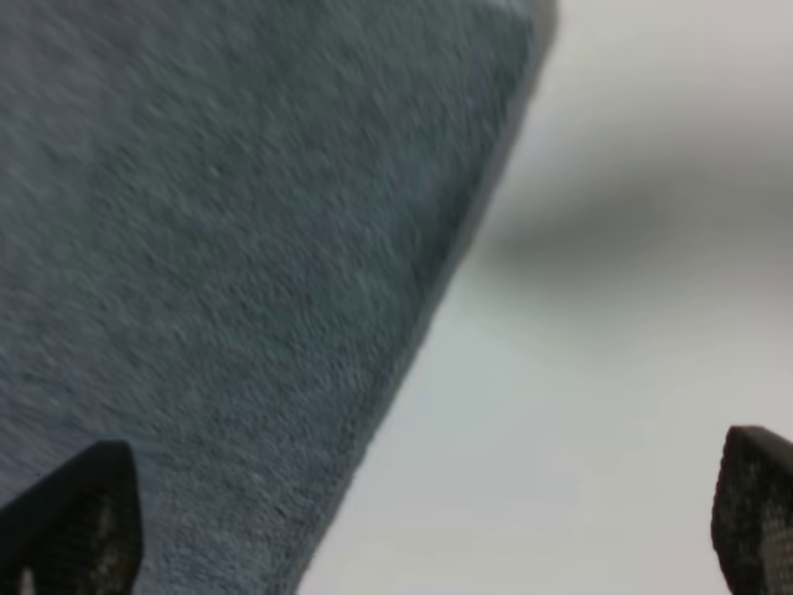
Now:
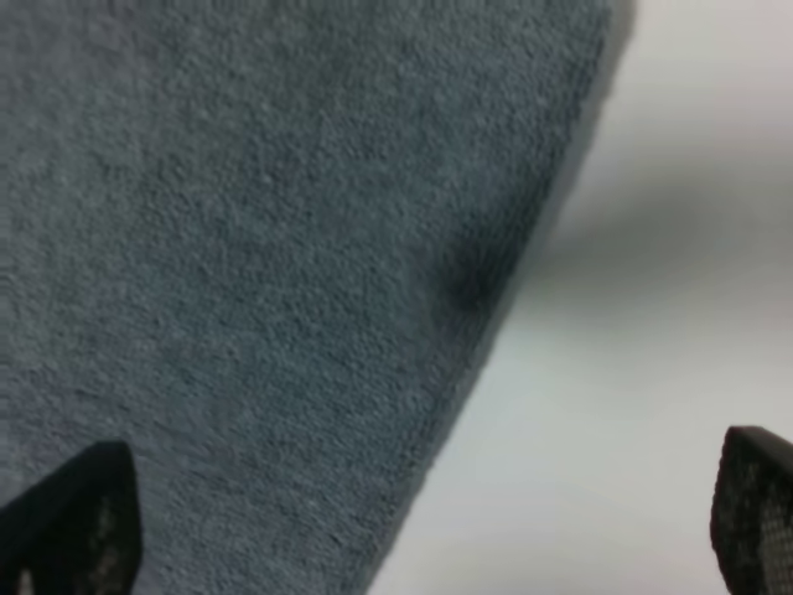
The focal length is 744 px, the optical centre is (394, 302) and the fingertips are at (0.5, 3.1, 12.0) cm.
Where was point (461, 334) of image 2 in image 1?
[398, 315]
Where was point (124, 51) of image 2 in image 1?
[77, 51]
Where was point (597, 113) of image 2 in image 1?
[523, 112]
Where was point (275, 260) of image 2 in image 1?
[221, 247]
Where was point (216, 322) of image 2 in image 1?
[162, 307]
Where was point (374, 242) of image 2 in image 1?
[316, 229]
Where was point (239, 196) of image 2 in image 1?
[186, 186]
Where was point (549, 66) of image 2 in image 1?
[478, 69]
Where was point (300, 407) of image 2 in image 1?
[245, 386]
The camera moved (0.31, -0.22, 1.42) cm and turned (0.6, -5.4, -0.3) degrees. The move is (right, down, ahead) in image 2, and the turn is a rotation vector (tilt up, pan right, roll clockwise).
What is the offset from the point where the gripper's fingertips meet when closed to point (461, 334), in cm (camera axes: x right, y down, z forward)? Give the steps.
Match in image 1: (398, 315)
Lens distortion: small
With the camera's turn undone = (398, 315) rotated by (-0.6, 5.4, 0.3) degrees = (468, 323)
Shift in y = 323 - 334 = -11 px
Pixels from centre = 323 - 302 = 21 px
Depth = (focal length · move down - pixels from centre · move ahead) / shift = (744 · (-0.22) - 21 · 1.42) / (-11) = (-163.68 - 29.82) / (-11) = -193.5 / (-11) = 17.6 cm
Right of the camera = (x - centre x) · depth / focal length = (461 - 394) · 17.6 / 744 = 1.6 cm
Down from the camera = (y - centre y) · depth / focal length = (334 - 302) · 17.6 / 744 = 0.8 cm
From the fingertips = (right, down, depth) - fingertips = (1.6, 0.8, 17.6) - (0.5, 3.1, 12.0) = (1.1, -2.3, 5.6) cm
Is that point where the fingertips would close? no
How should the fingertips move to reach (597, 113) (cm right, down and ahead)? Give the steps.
Match in image 1: (523, 112)
Lens distortion: small
With the camera's turn undone = (523, 112) rotated by (-0.6, 5.4, 0.3) degrees = (597, 117)
Shift in y = 117 - 113 = 4 px, too small to triangulate
Estimated depth ≈ 16.9 cm
Right of the camera = (x - centre x) · depth / focal length = (597 - 394) · 16.9 / 744 = 4.6 cm
Down from the camera = (y - centre y) · depth / focal length = (113 - 302) · 16.9 / 744 = -4.3 cm
From the fingertips = (right, down, depth) - fingertips = (4.6, -4.3, 16.9) - (0.5, 3.1, 12.0) = (4.1, -7.4, 4.9) cm
Is that point where the fingertips would close? no
